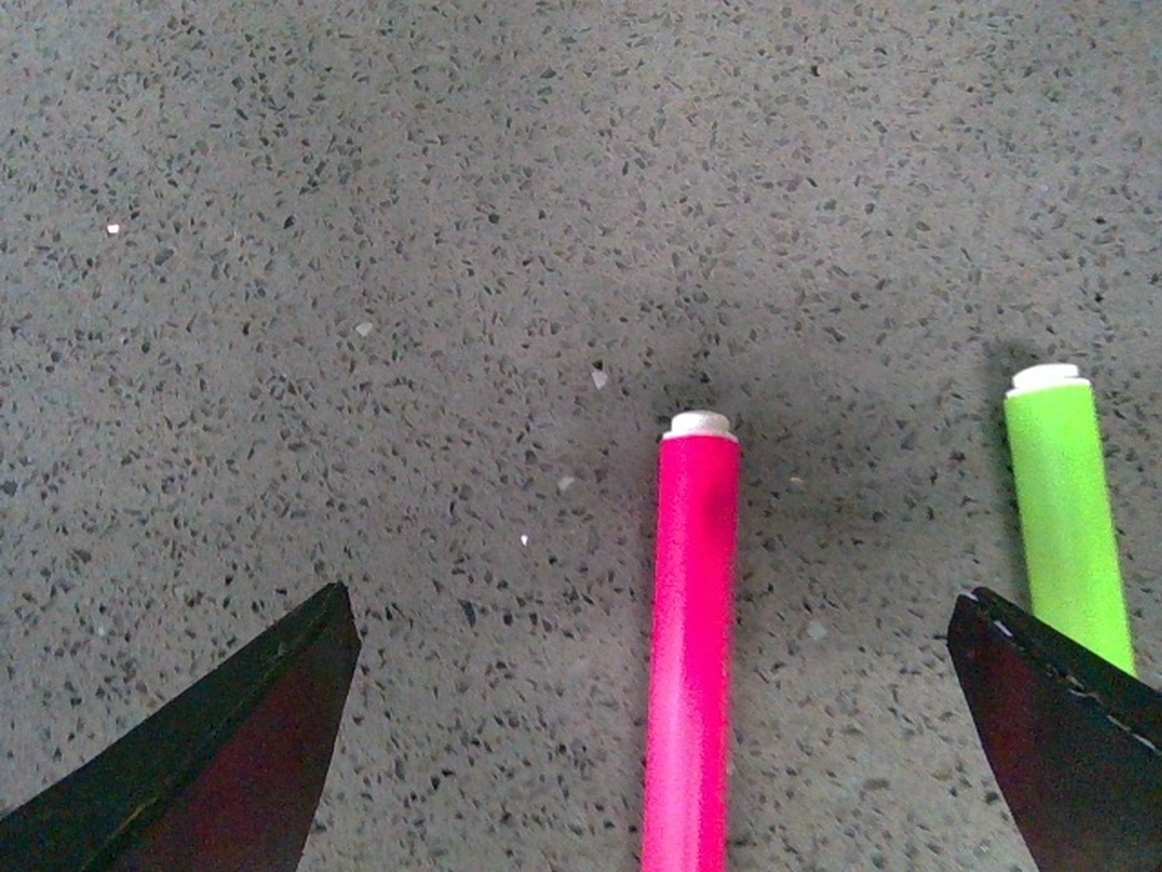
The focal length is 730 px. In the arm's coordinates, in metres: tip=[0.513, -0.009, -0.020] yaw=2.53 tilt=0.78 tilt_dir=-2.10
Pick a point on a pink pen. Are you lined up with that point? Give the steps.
Pink pen: at (687, 743)
Where the gripper would land if lowered vertically: (638, 613)
Gap right in the image ≈ 0.009 m
Gap up in the image ≈ -0.023 m
Image right, in the arm's axes = (cos(yaw), sin(yaw)) = (cos(2.53), sin(2.53)) = (-0.819, 0.574)
Image up, in the arm's axes = (-sin(yaw), cos(yaw)) = (-0.574, -0.819)
Move = gap right × image right + gap up × image up = 0.009 × (-0.819, 0.574) + (-0.023) × (-0.574, -0.819) = (0.006, 0.024) m
New position = tip + move = (0.513, -0.009) + (0.006, 0.024) = (0.519, 0.015) m
Length of the move = √(0.006² + 0.024²) = 0.025 m
Lined up (within 0.02 m)? 0.025 ≥ 0.02, so no
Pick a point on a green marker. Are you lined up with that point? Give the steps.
Green marker: at (1050, 413)
Where the gripper would land if lowered vertically: (638, 613)
Gap right in the image ≈ 0.078 m
Gap up in the image ≈ 0.037 m
Image right, in the arm's axes = (cos(yaw), sin(yaw)) = (cos(2.53), sin(2.53)) = (-0.819, 0.574)
Image up, in the arm's axes = (-sin(yaw), cos(yaw)) = (-0.574, -0.819)
Move = gap right × image right + gap up × image up = 0.078 × (-0.819, 0.574) + 0.037 × (-0.574, -0.819) = (-0.085, 0.014) m
New position = tip + move = (0.513, -0.009) + (-0.085, 0.014) = (0.428, 0.005) m
Length of the move = √((-0.085)² + 0.014²) = 0.086 m
Lined up (within 0.02 m)? 0.086 ≥ 0.02, so no
